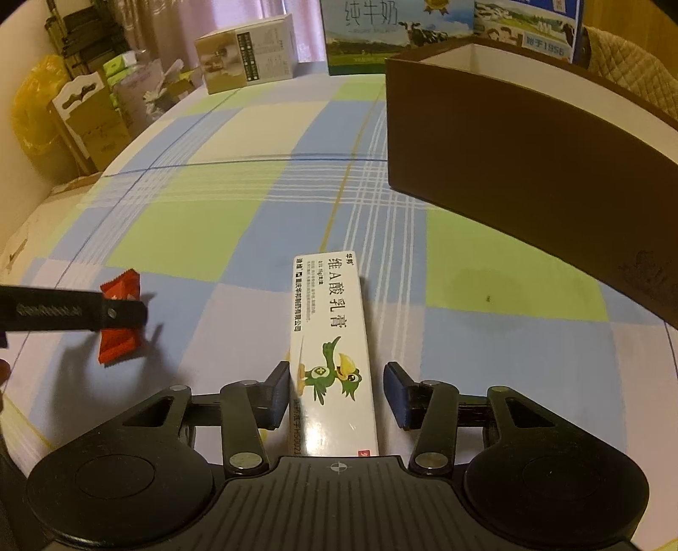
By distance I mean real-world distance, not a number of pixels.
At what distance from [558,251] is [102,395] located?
0.358 metres

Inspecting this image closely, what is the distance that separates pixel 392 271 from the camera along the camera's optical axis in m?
0.215

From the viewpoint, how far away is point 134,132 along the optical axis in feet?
2.987

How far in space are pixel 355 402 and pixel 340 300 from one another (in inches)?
2.02

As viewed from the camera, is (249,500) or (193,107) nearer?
(249,500)

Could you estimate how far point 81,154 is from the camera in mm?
939

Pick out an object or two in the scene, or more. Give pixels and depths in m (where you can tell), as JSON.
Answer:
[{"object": "beige carton", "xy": [245, 57], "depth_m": 0.465}, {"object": "yellow plastic bag", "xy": [31, 98]}]

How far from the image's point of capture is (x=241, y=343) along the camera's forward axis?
19.2cm

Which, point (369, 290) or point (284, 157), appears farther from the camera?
point (284, 157)

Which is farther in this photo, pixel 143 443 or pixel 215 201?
pixel 215 201

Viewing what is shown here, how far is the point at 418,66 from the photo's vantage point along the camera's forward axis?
168mm

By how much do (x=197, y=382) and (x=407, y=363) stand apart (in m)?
0.127

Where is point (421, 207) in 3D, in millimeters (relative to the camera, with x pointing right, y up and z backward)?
(70, 73, -254)

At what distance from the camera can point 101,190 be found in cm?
35.7

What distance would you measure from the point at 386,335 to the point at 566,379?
12.0cm

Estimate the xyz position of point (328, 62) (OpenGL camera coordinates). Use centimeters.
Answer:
(-1.8, 43.1, -47.6)

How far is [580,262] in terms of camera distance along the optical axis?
0.637ft

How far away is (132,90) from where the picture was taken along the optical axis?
838mm
